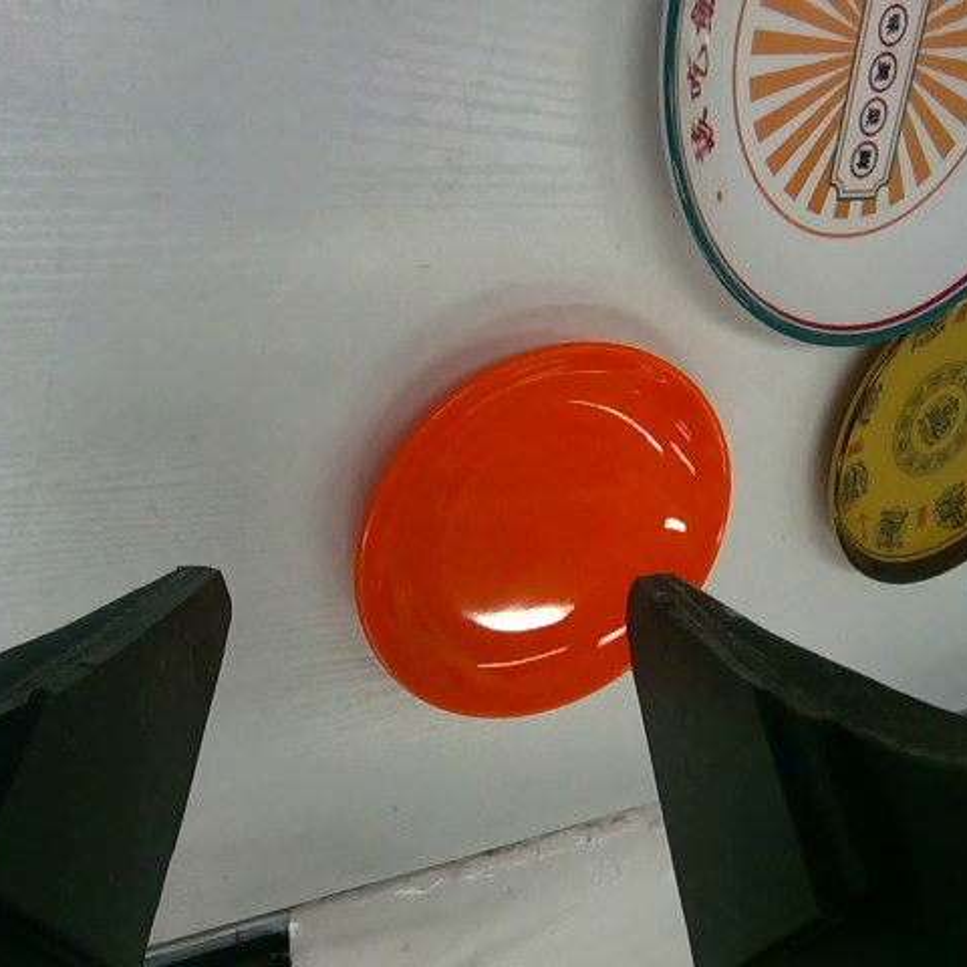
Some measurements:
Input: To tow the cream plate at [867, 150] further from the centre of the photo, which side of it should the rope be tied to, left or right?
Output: right
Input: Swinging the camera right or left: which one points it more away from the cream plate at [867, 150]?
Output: left
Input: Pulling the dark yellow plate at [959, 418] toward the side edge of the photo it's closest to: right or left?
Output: right
